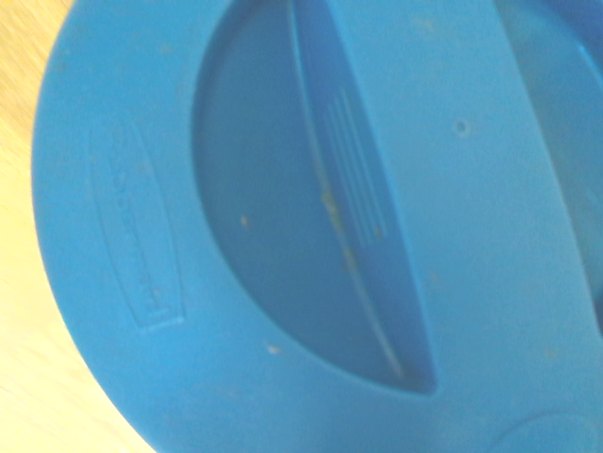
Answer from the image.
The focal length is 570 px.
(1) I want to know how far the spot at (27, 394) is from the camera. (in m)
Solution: Around 0.408 meters.
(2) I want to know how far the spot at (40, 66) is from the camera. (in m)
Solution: Around 0.277 meters.
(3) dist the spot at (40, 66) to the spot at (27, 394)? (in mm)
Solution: Around 246 millimeters.
